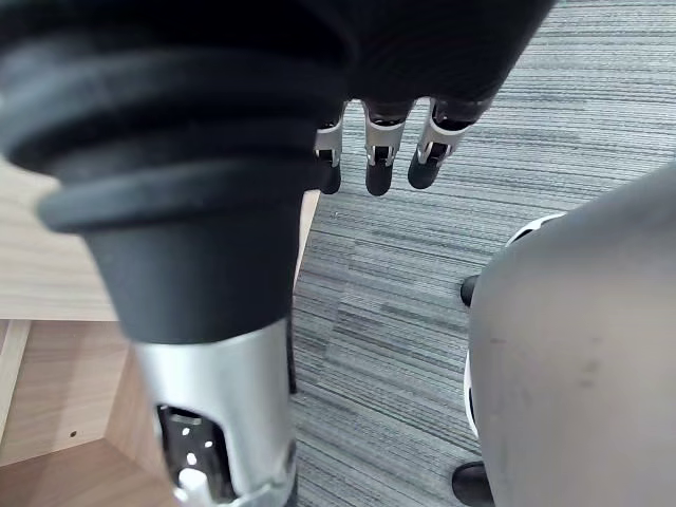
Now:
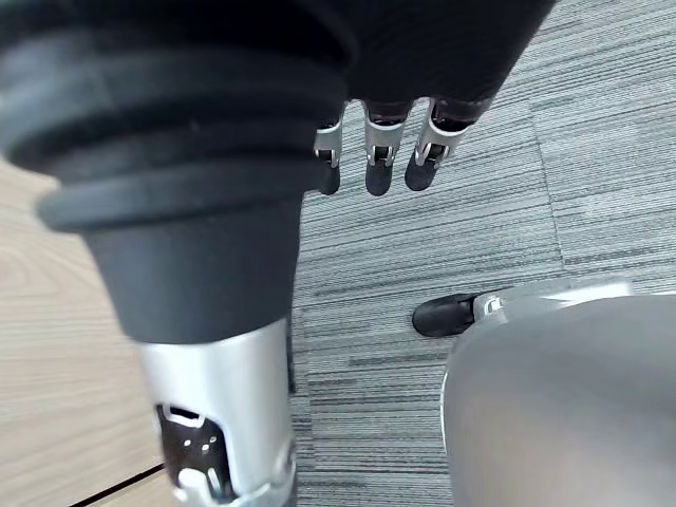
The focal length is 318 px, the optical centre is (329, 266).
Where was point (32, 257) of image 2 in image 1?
hidden
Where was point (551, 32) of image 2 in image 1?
out of view
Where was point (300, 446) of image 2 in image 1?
[310, 360]
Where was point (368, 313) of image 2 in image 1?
[418, 267]
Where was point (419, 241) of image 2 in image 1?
[500, 216]
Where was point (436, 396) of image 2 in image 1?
[454, 366]
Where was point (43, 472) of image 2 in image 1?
hidden
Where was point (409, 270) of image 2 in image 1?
[477, 241]
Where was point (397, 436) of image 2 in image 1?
[402, 386]
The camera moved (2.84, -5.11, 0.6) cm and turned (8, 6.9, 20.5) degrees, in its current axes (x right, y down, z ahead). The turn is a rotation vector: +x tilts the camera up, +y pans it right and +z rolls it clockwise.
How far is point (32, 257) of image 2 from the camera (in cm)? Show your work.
Same point in image 1: hidden, so can't triangulate
Depth ≈ 31.6 cm
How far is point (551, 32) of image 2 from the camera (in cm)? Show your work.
Same point in image 1: out of view, so can't triangulate
Depth ≈ 59.2 cm
